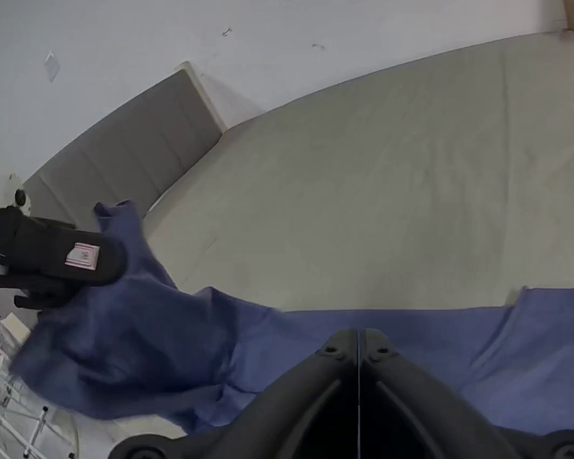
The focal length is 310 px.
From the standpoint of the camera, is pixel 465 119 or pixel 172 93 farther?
pixel 172 93

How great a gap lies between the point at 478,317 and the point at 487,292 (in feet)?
0.099

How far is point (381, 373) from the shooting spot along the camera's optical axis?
76 mm

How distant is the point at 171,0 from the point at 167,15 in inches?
3.01

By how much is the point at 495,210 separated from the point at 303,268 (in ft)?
0.808

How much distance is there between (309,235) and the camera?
0.439 meters

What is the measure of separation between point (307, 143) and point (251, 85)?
68.0 centimetres

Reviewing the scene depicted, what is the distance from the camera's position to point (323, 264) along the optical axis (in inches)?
15.03

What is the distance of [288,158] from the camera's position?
703 millimetres

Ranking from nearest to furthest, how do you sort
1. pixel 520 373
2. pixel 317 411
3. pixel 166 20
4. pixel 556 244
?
1. pixel 317 411
2. pixel 520 373
3. pixel 556 244
4. pixel 166 20

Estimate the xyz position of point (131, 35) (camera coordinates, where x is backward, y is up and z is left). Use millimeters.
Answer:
(-1238, 919, 833)

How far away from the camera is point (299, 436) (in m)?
0.060

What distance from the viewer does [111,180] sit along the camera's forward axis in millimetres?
927

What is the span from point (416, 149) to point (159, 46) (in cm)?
135.1

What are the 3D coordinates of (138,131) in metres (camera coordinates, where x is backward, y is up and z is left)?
(-1.021, 0.336, 0.554)

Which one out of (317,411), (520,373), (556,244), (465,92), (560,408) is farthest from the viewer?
(465,92)

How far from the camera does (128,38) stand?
1.249 m

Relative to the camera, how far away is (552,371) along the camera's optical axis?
149 millimetres

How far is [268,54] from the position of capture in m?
1.107

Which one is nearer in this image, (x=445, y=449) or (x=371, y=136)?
(x=445, y=449)

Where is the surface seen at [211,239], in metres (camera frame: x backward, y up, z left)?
(-0.592, -0.021, 0.147)

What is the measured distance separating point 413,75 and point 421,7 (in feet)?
0.977

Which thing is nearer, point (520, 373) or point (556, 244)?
point (520, 373)
